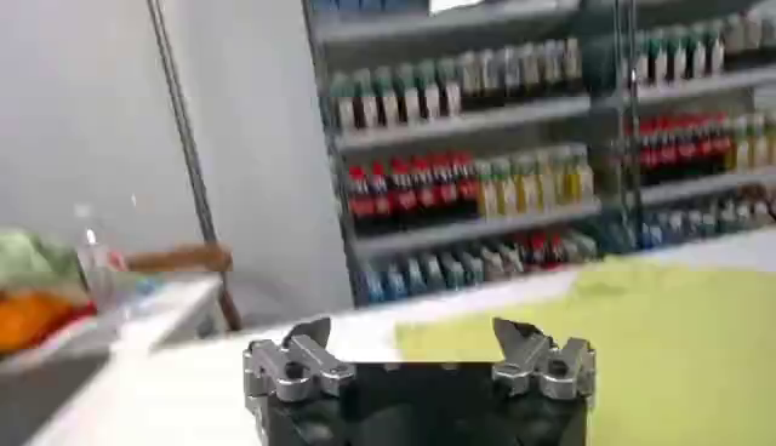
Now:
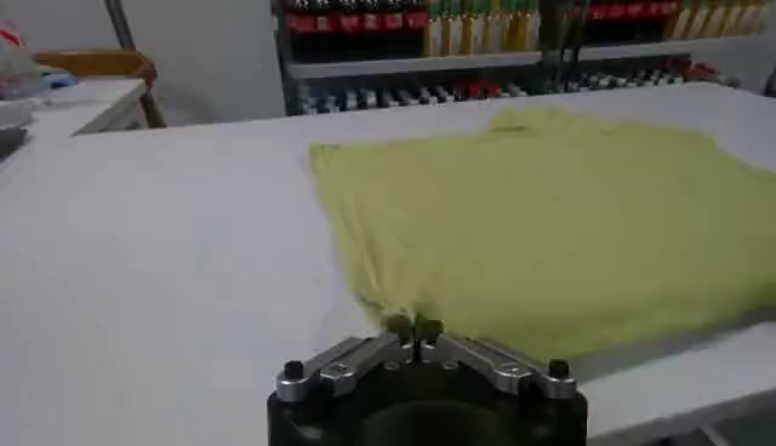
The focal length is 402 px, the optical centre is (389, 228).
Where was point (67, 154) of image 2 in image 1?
[141, 375]
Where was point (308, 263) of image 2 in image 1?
out of view
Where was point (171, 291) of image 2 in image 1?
out of view
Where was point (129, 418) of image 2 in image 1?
out of view
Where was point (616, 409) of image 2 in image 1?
out of view
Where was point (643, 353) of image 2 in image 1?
out of view
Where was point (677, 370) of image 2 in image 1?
out of view
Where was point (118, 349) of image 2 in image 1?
out of view
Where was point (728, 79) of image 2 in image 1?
out of view
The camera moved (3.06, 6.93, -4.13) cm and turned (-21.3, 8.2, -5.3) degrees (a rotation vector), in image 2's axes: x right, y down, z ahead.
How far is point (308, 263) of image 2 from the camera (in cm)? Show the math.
Same point in image 1: out of view, so can't triangulate
Depth ≈ 34.1 cm
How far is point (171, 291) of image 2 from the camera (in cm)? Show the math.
Same point in image 1: out of view, so can't triangulate
Depth ≈ 31.5 cm
